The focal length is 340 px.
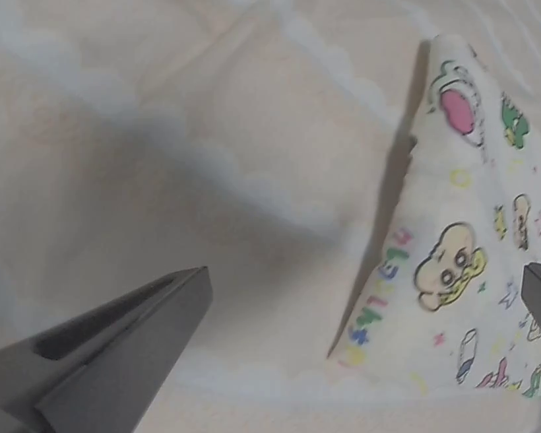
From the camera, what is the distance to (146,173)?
12.6cm

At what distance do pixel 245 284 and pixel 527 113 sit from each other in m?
0.331

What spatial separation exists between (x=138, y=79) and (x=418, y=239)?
13.4 cm

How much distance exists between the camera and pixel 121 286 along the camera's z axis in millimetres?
126

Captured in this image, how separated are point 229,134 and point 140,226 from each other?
0.160 feet

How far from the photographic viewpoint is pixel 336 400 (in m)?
0.175

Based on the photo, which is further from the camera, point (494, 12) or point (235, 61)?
point (494, 12)

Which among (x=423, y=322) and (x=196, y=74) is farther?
(x=423, y=322)

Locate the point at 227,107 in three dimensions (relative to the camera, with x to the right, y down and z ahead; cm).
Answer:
(-1.9, -4.3, 13.7)

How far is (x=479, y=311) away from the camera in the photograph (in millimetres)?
171

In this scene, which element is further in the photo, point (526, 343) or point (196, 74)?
point (526, 343)

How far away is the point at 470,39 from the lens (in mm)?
226

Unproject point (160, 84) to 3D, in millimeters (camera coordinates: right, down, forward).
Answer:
(-43, -47, 124)

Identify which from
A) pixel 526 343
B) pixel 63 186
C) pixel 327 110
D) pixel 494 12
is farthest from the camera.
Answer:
pixel 494 12

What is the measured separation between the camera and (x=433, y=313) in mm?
153

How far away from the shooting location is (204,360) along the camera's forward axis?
142 millimetres

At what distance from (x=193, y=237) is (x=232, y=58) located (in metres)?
0.074

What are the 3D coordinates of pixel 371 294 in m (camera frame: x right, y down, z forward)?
(0.044, 0.037, 0.155)

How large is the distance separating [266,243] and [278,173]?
0.031 metres

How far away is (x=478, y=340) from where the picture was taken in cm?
17.7

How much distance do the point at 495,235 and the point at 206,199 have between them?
0.159 m

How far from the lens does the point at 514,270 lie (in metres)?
0.195

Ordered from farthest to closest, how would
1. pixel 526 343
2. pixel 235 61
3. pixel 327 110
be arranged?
pixel 526 343 → pixel 327 110 → pixel 235 61
